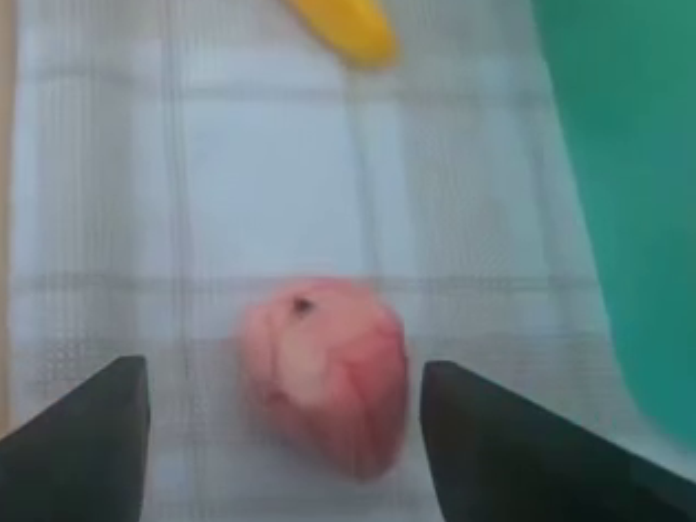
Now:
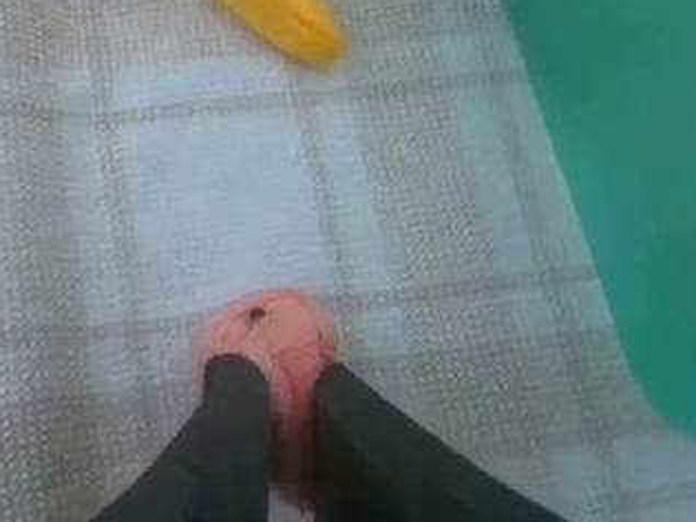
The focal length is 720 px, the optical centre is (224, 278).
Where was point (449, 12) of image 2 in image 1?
[490, 35]
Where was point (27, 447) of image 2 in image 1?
[79, 382]
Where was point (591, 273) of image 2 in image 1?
[593, 282]
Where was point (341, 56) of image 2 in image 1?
[391, 62]
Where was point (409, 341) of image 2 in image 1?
[429, 326]
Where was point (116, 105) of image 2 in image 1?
[182, 80]
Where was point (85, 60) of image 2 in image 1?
[157, 35]
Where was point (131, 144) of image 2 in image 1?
[193, 118]
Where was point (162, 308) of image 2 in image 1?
[209, 270]
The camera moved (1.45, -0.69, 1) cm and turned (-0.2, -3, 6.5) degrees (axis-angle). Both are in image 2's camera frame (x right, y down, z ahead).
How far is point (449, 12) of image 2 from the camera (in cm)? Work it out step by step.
In image 1: (490, 35)
Lens distortion: small
With the camera's turn undone = (490, 35) rotated by (0.2, 3, -6.5) degrees = (504, -4)
Shift in x = 504 - 449 = 55 px
Pixels from centre = 504 - 224 = 280 px
Depth = (focal length * move right - pixels from centre * move ahead) / shift = (720 * 1.45 - 280 * 1) / 55 = (1044 - 280) / 55 = 764 / 55 = 13.9 cm
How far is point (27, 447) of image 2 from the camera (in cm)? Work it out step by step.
In image 1: (79, 382)
Lens distortion: small
With the camera's turn undone = (79, 382) rotated by (0.2, 3, -6.5) degrees = (130, 392)
Shift in x = 130 - 27 = 103 px
Pixels from centre = 130 - 224 = -94 px
Depth = (focal length * move right - pixels from centre * move ahead) / shift = (720 * 1.45 - (-94) * 1) / 103 = (1044 - (-94)) / 103 = 1138 / 103 = 11.0 cm
